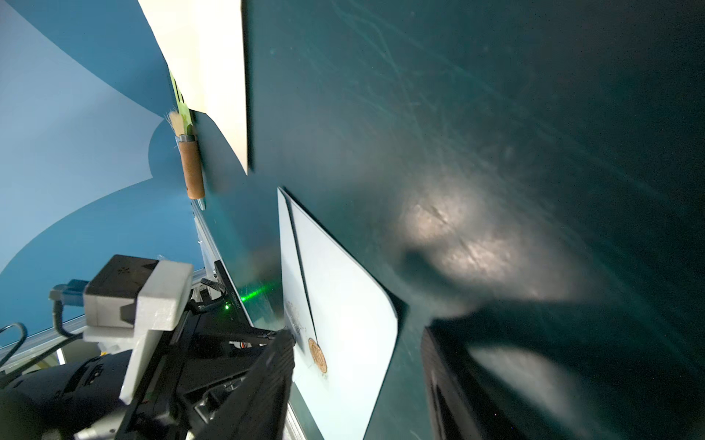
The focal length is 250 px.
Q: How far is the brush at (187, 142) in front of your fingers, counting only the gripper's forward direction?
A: Approximately 28 cm.
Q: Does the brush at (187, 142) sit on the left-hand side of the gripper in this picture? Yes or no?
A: Yes.
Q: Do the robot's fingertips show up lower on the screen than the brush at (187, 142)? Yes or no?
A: Yes.
